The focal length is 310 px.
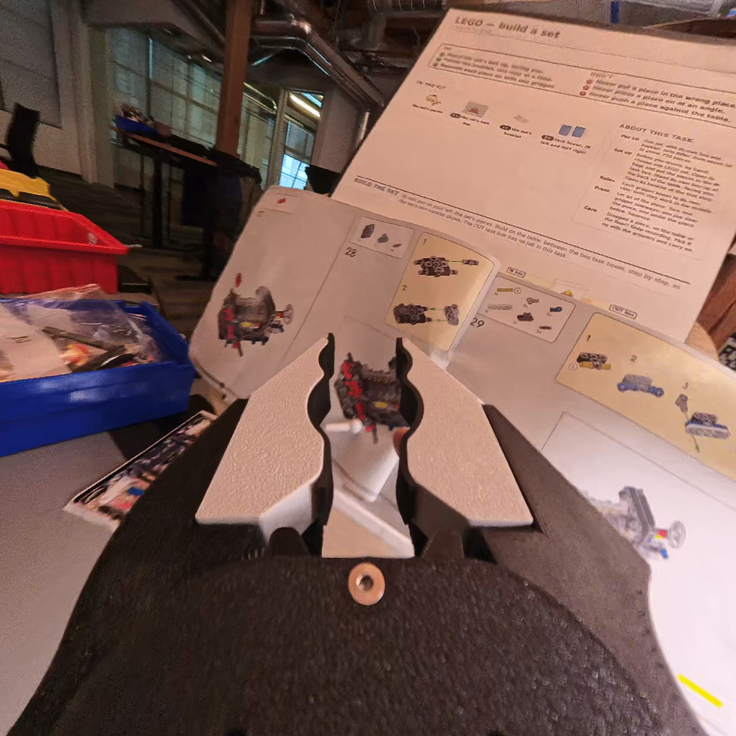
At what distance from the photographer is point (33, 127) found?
9.585 feet

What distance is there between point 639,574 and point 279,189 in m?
0.399

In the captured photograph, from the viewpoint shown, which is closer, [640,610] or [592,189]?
[640,610]

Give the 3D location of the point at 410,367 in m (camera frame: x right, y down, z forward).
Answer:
(0.015, 0.000, 0.111)

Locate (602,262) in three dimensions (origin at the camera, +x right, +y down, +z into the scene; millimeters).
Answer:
(163, -74, 215)

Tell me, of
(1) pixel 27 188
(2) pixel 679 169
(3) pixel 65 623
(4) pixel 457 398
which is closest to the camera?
(4) pixel 457 398

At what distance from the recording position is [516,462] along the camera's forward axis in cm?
7.5

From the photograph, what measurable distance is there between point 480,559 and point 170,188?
14.855 feet

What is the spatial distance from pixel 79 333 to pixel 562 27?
0.618 meters

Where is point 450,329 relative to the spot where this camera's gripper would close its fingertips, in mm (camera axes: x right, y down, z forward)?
(56, -12, 58)

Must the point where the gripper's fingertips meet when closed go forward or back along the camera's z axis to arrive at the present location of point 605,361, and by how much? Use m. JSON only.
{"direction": "forward", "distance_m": 0.041}

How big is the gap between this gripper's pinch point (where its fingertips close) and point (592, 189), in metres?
0.218

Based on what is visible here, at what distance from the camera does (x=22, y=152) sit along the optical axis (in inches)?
114.35

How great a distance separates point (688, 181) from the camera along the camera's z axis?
0.218 m

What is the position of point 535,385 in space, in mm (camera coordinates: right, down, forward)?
(109, 12, 201)

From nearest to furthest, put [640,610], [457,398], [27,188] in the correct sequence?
[640,610] → [457,398] → [27,188]

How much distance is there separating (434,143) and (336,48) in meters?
4.707

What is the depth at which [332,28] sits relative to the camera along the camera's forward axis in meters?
3.442

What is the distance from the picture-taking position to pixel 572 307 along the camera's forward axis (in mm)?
204

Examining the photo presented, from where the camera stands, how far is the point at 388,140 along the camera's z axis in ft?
0.907

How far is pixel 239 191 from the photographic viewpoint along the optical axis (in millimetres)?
3232

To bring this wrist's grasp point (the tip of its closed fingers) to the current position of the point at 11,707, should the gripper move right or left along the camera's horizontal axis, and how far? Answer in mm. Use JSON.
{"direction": "left", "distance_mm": 233}

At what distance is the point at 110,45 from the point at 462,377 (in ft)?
26.980

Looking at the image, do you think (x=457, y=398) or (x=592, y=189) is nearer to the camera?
(x=457, y=398)

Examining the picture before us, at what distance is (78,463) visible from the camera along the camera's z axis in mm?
357

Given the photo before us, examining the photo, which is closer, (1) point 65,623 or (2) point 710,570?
(2) point 710,570

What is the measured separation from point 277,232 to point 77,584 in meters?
0.352
